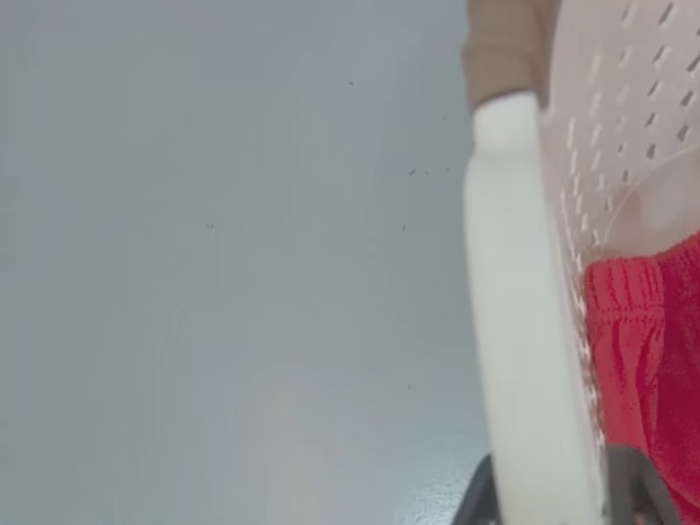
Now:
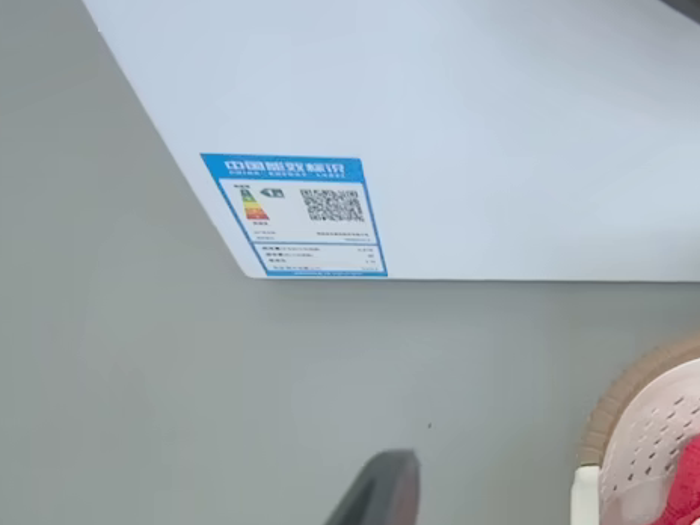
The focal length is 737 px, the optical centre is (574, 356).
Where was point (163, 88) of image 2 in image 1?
out of view
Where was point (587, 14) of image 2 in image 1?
out of view
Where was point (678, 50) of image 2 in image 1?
out of view
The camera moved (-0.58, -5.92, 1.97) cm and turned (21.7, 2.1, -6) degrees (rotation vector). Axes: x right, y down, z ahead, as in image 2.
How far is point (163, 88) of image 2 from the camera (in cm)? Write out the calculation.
Match in image 1: out of view, so can't triangulate
Estimated depth ≈ 27.0 cm
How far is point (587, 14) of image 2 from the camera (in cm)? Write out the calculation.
Match in image 1: out of view, so can't triangulate
Estimated depth ≈ 23.1 cm
